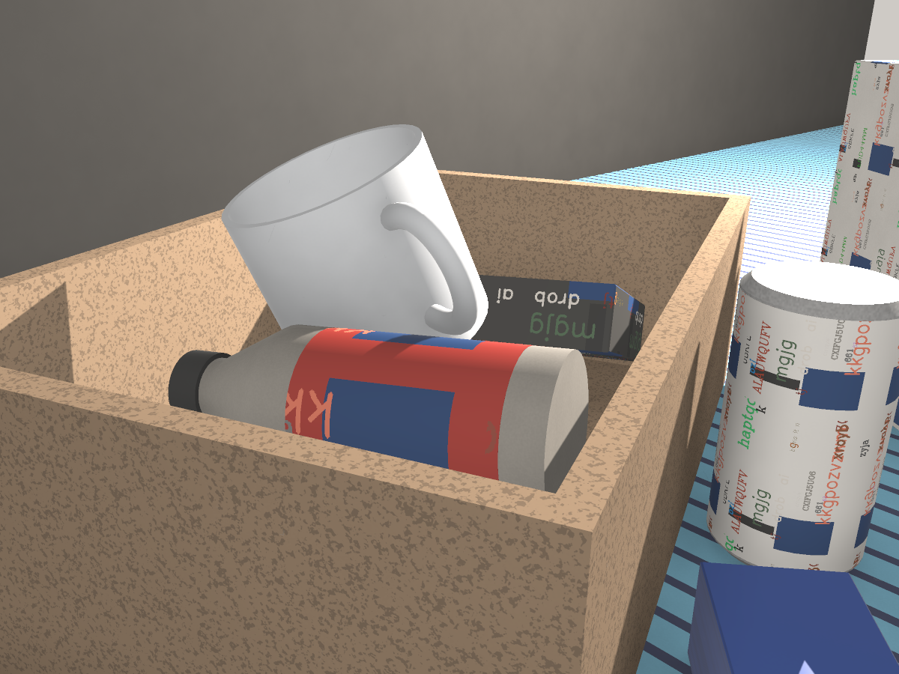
Query: Guess how far the can @ (x=805, y=415) is from the lens.
Result: 31.8 centimetres.
Query: Is the mug @ (x=359, y=240) nearer the camera than the bottle @ (x=404, y=398), or is it the reverse?
Result: The bottle.
Query: How far from the camera would you say the point at (x=640, y=651) is?
Result: 30.1 centimetres.
Query: What distance is the point at (x=10, y=266) from the camera at?
Result: 68.3 centimetres.
Query: Where along the depth axis is the point at (x=405, y=269), counting from the camera?
Result: 32.6 centimetres.
Query: The point at (x=278, y=350) — depth?
Result: 29.8 centimetres.
Query: Tell me how far it is between the can @ (x=805, y=415) and the mug @ (x=359, y=240).
Result: 18.3 centimetres.
Query: How far does the camera sit from the point at (x=462, y=317)?
Result: 30.9 centimetres.
